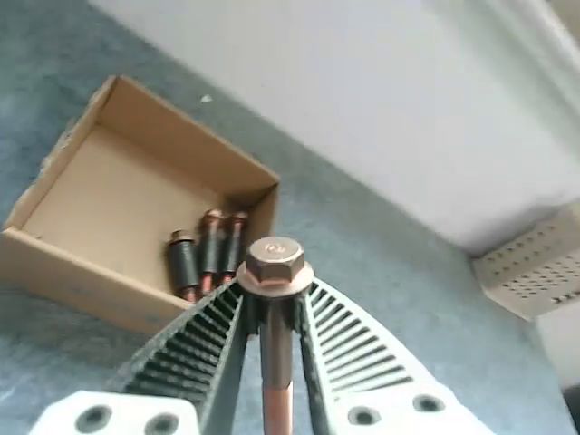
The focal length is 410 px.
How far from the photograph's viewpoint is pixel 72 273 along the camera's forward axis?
0.705 feet

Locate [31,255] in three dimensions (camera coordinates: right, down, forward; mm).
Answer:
(-130, 19, 205)

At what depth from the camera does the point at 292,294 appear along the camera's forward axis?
112 mm

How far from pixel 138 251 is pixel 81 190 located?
0.058m

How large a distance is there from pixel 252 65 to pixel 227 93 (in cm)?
4.5

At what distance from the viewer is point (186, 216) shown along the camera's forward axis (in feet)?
1.108

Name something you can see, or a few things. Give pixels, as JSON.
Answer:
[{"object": "bolt", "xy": [276, 363]}]

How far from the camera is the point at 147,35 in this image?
41.9 centimetres

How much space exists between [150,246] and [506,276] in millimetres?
601

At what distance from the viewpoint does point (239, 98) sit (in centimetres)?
47.0

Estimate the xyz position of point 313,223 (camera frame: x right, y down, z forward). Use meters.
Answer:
(0.025, 0.006, 0.450)

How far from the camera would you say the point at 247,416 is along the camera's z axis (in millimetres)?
283

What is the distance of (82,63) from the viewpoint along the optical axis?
0.355 metres

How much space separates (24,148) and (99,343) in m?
0.145

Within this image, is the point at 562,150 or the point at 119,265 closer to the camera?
the point at 119,265

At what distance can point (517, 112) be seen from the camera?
490mm

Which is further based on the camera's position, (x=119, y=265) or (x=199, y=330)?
(x=119, y=265)

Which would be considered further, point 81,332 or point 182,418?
point 81,332
